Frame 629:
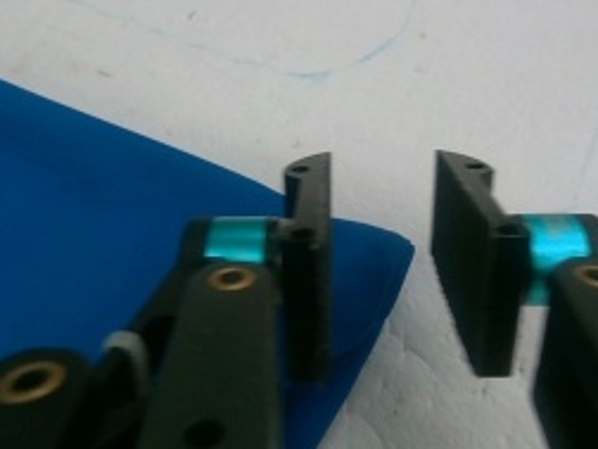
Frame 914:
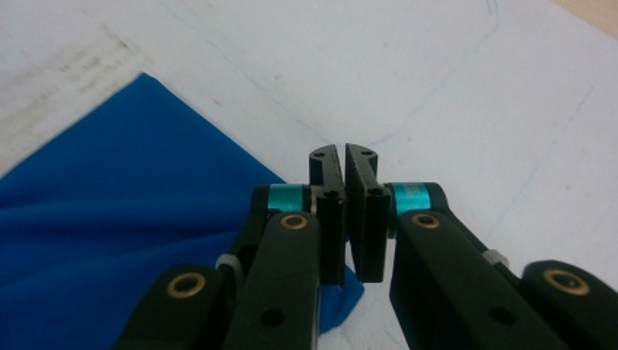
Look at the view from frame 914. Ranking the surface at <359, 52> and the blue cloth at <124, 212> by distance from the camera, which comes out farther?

surface at <359, 52>

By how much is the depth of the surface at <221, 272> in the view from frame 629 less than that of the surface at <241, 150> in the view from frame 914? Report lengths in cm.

10.0

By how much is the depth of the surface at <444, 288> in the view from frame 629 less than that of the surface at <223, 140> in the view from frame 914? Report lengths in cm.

7.0

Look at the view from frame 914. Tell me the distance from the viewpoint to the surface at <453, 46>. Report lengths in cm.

21.1

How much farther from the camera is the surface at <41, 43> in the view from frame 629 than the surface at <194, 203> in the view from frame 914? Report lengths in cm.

3.8

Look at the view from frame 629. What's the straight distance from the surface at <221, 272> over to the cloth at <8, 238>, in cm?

10.4

